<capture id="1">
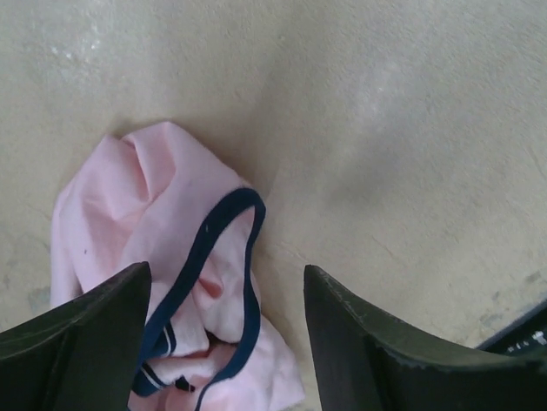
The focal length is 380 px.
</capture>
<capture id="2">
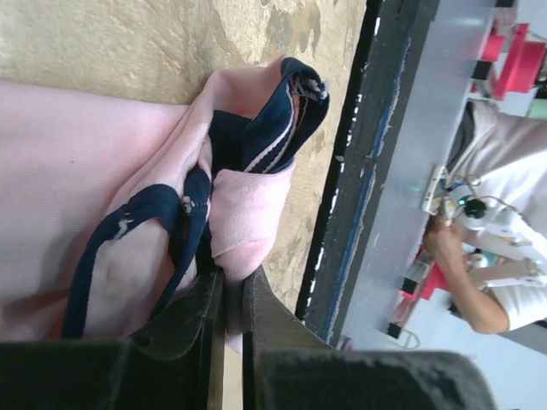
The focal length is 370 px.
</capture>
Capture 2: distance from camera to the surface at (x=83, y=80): 3 inches
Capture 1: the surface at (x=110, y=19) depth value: 5 inches
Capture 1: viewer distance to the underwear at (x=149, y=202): 6 inches
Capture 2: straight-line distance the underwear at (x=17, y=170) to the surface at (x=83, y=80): 1 inch
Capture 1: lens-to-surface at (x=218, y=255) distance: 7 inches
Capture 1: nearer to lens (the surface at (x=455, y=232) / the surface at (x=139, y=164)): the surface at (x=139, y=164)
